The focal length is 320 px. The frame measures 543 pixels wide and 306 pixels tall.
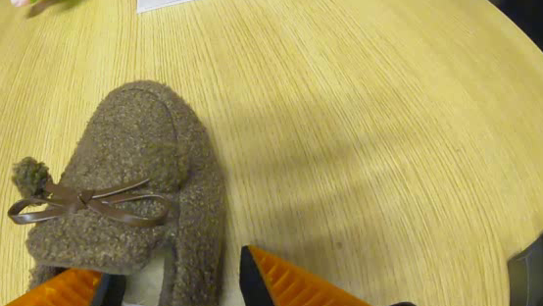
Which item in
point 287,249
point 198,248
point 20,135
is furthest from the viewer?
point 20,135

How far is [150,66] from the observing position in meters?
0.266

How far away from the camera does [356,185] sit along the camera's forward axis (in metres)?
0.205

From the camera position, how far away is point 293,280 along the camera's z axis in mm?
122

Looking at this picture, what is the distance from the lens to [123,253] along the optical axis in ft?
0.373

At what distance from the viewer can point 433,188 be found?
0.665ft

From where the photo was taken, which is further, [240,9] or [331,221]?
[240,9]

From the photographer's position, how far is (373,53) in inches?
10.61

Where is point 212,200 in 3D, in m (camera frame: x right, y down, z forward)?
(-0.031, 0.030, 0.169)

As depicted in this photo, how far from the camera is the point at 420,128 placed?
0.228m

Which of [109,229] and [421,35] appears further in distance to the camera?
[421,35]

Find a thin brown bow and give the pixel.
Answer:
(92, 200)

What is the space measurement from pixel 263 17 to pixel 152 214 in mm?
253

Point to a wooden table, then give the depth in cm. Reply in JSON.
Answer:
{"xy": [377, 99], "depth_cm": 24.3}

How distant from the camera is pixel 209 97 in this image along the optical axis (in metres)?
0.245

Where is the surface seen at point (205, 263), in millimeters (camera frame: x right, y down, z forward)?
(-29, 62, 146)

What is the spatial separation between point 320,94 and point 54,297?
0.226 meters

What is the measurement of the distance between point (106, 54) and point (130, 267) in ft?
0.851

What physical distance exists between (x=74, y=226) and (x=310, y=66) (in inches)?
8.73

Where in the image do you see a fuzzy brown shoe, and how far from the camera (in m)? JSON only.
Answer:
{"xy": [132, 187], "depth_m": 0.137}
